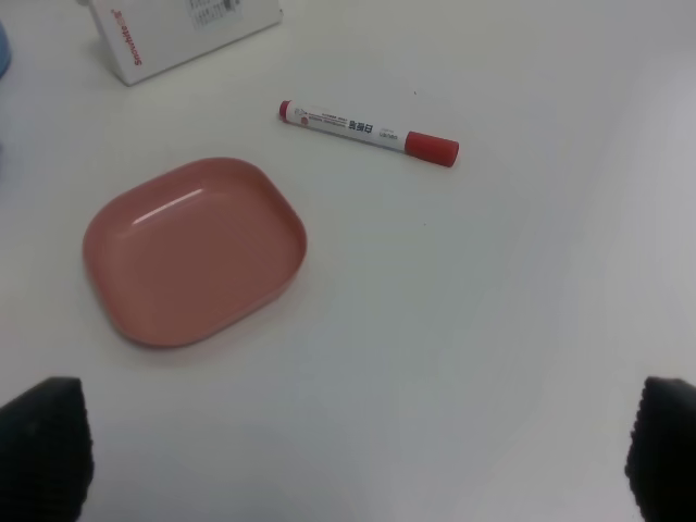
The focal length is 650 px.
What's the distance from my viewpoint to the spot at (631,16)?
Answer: approximately 0.573 m
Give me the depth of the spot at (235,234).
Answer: approximately 0.454 m
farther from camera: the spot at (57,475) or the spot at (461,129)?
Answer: the spot at (461,129)
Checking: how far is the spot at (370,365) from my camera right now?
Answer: approximately 0.390 m
